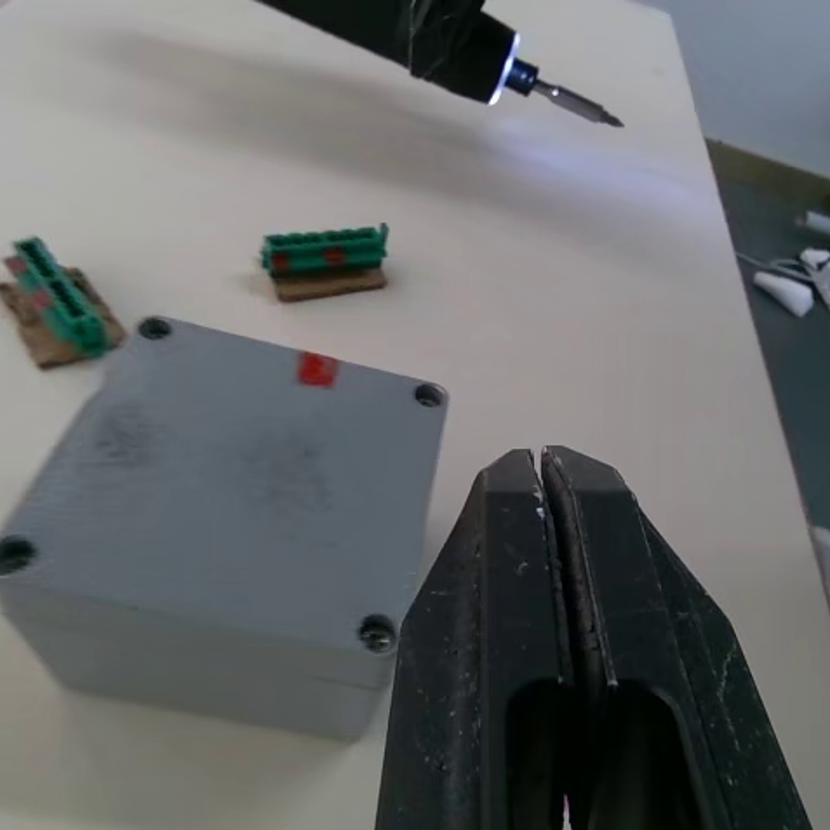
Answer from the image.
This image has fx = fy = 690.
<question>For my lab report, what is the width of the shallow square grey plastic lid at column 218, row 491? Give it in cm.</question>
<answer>6.8</answer>
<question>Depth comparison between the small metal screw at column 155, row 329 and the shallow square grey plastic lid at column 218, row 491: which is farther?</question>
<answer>small metal screw</answer>
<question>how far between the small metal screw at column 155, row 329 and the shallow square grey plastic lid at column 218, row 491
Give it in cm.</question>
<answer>4.6</answer>
